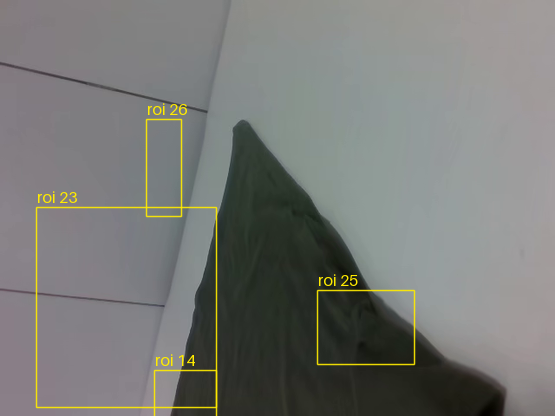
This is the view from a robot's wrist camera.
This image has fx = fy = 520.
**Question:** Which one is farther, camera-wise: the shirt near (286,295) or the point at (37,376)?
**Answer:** the point at (37,376)

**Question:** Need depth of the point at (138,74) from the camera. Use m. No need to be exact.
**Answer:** 0.89 m

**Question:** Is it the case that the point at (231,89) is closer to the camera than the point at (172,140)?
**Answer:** yes

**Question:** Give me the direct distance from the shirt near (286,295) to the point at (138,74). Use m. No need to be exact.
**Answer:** 0.60 m

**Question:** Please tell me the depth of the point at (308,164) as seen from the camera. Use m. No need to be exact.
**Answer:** 0.43 m

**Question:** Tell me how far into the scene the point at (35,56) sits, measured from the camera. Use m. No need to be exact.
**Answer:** 0.84 m

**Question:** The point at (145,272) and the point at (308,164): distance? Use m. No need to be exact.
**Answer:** 0.67 m

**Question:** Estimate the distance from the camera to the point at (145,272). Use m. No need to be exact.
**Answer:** 1.02 m

